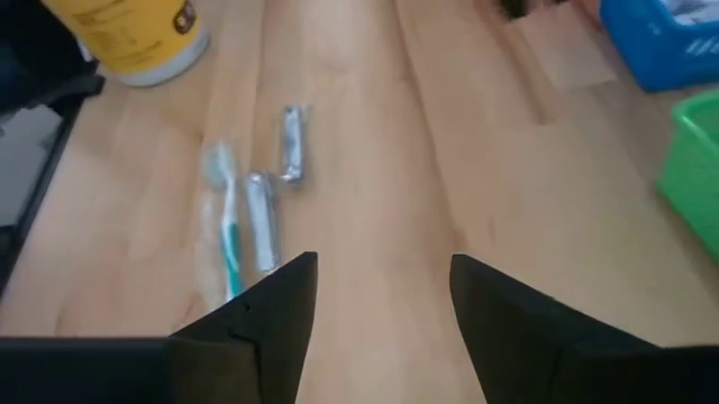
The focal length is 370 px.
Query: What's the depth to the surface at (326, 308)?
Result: about 21.3 cm
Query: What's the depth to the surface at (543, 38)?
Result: about 28.3 cm
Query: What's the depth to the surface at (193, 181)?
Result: about 28.6 cm
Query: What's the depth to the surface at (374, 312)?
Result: about 20.6 cm
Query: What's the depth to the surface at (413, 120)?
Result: about 26.9 cm
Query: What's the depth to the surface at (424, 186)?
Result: about 23.9 cm
